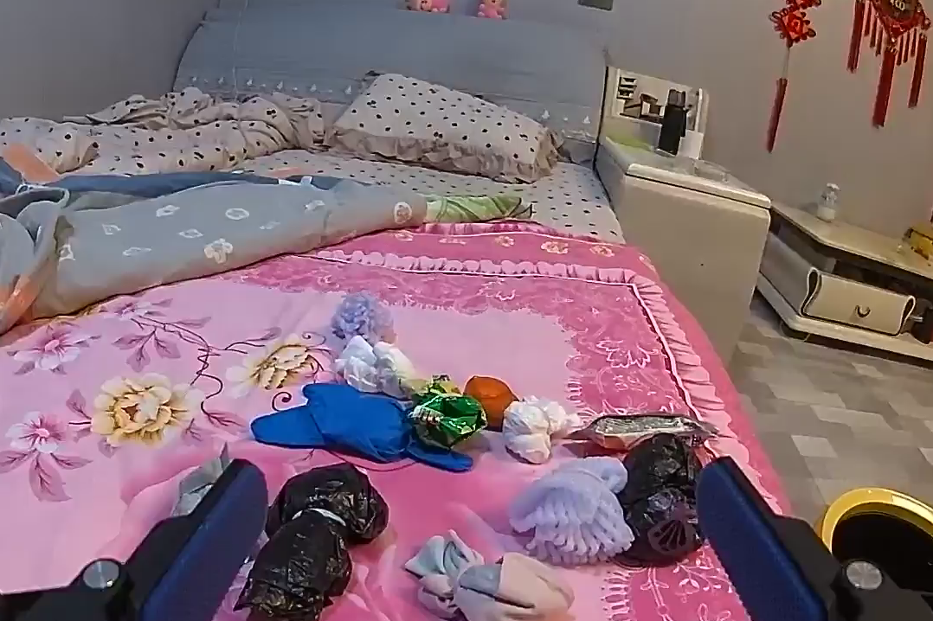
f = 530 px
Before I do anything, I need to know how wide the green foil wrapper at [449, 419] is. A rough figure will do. Something like 5 centimetres.
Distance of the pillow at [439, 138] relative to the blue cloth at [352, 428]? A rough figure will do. Roughly 150 centimetres.
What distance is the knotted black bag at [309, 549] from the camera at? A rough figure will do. The knotted black bag at [309, 549] sits about 25 centimetres away.
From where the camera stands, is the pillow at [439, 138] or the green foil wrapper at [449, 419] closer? Should be the green foil wrapper.
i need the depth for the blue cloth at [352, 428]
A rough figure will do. Around 39 centimetres.
